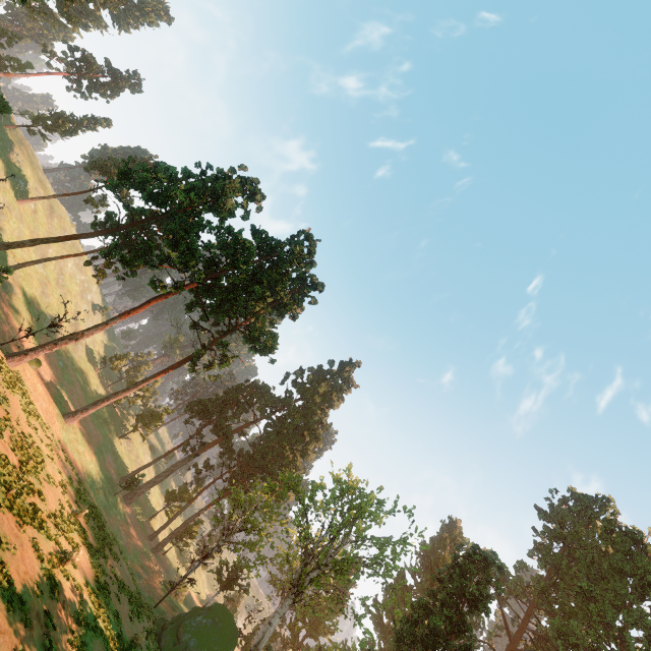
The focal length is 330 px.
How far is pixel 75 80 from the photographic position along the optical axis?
59.8 m

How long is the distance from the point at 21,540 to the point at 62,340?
2150 centimetres

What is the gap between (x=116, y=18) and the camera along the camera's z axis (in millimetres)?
74062

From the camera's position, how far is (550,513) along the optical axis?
181ft

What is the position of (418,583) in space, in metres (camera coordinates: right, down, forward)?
(15.56, 43.10, 54.41)

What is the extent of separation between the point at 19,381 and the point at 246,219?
2810 cm

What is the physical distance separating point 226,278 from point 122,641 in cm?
3343

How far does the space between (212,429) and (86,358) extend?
2514 centimetres

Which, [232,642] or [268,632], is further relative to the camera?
[268,632]

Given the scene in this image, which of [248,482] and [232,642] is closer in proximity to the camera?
[232,642]

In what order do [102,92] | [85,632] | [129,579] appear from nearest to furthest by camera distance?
[85,632], [129,579], [102,92]

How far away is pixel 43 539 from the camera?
15031mm

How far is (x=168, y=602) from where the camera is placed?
108 feet

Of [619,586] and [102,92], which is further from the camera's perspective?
[102,92]

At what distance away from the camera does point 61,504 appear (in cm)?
1962

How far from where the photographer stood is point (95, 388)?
2117 inches

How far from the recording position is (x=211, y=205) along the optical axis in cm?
3997

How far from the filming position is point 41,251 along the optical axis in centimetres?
5528

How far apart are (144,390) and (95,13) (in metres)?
81.1

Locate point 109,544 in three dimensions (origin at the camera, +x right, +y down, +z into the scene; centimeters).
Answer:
(-1655, 1678, 2492)

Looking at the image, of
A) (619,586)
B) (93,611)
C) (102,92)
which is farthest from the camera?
(102,92)

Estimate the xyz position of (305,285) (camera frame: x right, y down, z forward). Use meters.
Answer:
(-3.02, -6.12, 49.56)

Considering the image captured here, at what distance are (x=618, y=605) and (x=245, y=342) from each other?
55.2 metres
